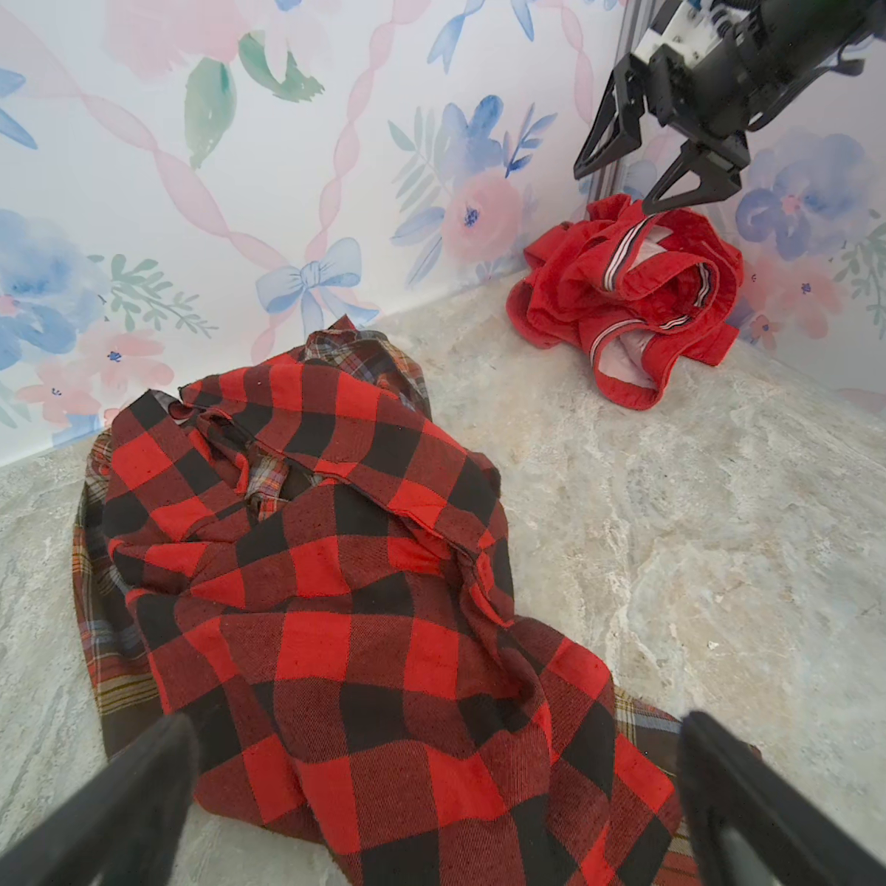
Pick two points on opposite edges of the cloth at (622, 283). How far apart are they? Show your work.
Actual size ≈ 29.0 cm
Opposite edges: (549, 231), (723, 356)
Size in pixels = √((723 - 549)² + (356 - 231)²) = 214 px
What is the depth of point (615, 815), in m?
0.290
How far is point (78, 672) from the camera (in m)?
0.381
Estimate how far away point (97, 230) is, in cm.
47.6
